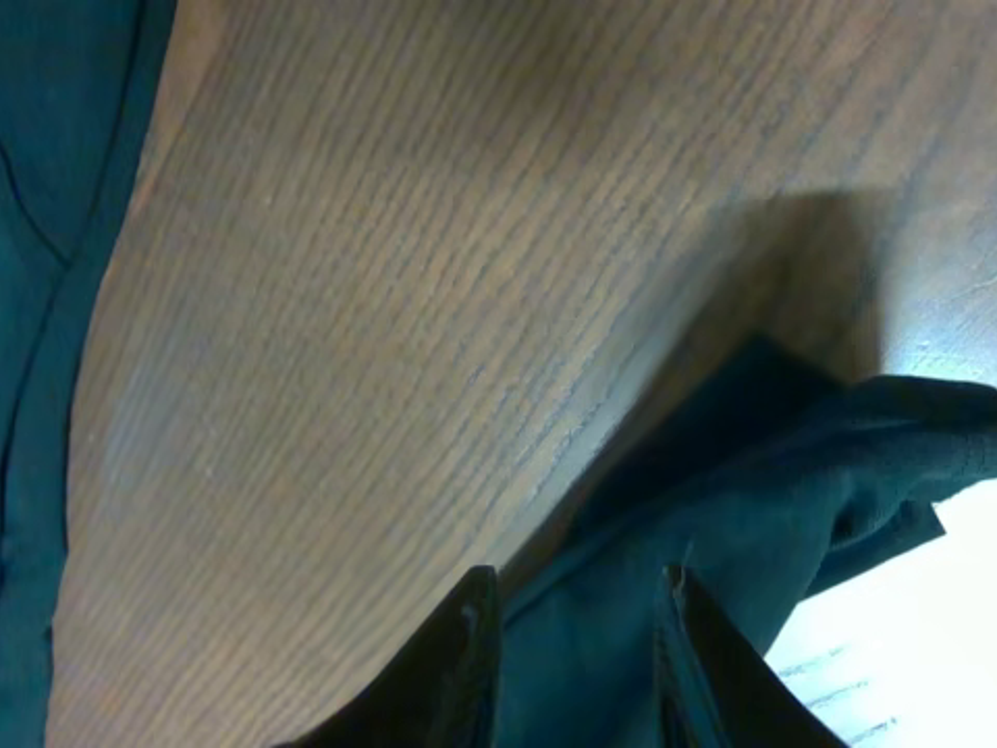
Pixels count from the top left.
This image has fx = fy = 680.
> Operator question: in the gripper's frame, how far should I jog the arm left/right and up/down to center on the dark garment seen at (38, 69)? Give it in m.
0.142 left, 0.070 up
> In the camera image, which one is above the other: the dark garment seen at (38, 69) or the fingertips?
the dark garment seen at (38, 69)
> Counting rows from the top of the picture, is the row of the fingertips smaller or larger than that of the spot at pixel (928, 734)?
smaller
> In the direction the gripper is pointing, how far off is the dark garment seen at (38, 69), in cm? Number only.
11.8
